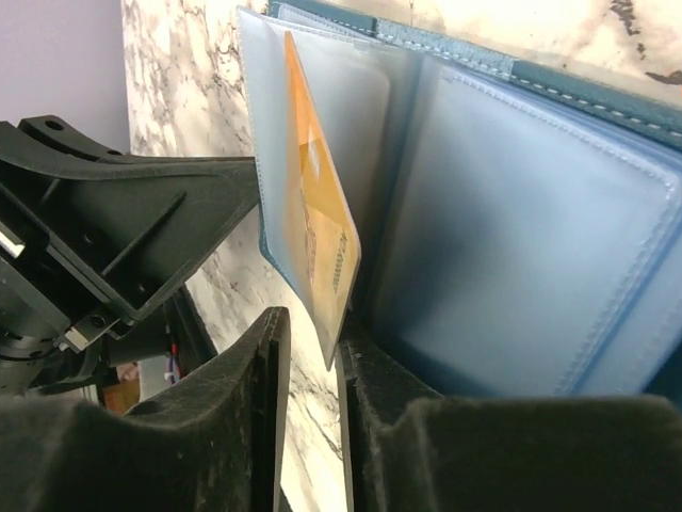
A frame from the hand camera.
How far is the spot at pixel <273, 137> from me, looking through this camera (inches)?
4.9 inches
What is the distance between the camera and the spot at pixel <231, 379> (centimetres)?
8.5 centimetres
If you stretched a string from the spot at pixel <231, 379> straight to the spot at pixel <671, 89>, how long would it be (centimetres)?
8.6 centimetres
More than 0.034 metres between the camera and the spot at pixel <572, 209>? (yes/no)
yes
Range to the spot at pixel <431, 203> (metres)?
0.107 metres
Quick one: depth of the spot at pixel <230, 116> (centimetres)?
23.3 centimetres
